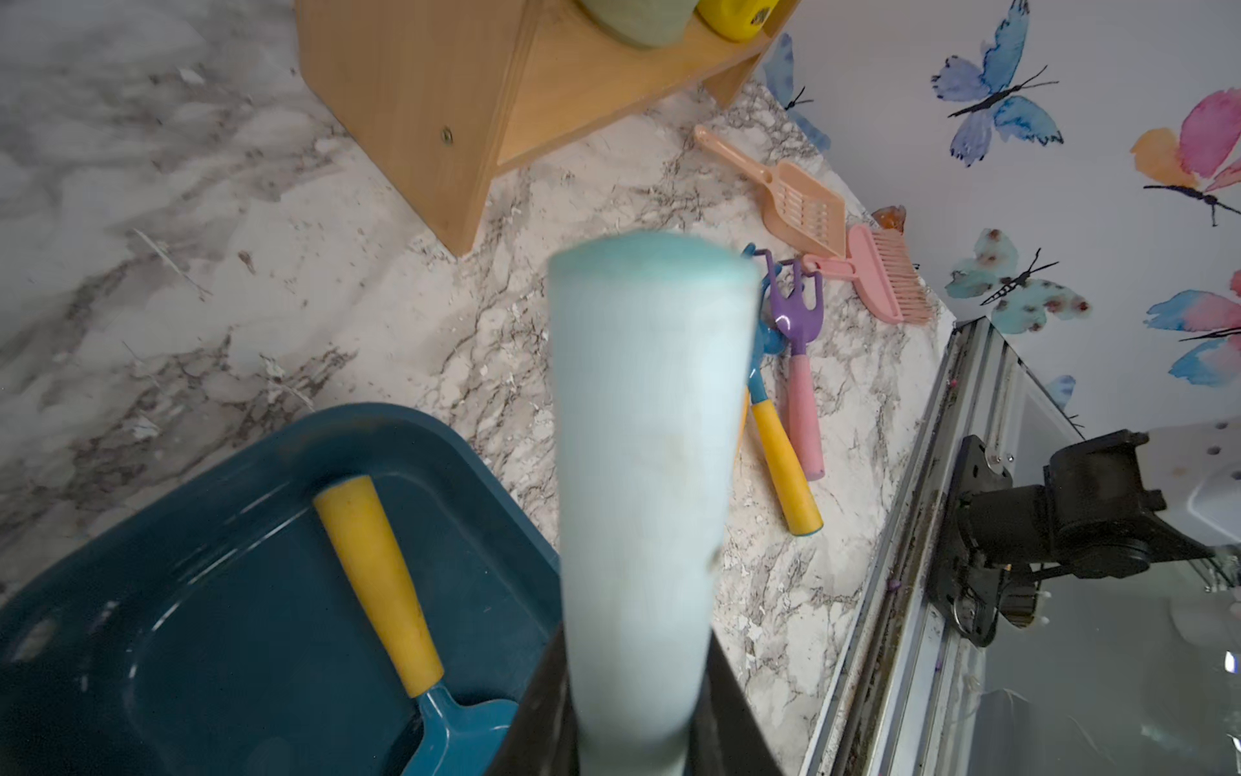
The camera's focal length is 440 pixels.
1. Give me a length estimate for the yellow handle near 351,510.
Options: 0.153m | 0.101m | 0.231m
0.101m
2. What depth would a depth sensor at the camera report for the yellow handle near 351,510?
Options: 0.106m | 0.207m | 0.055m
0.207m
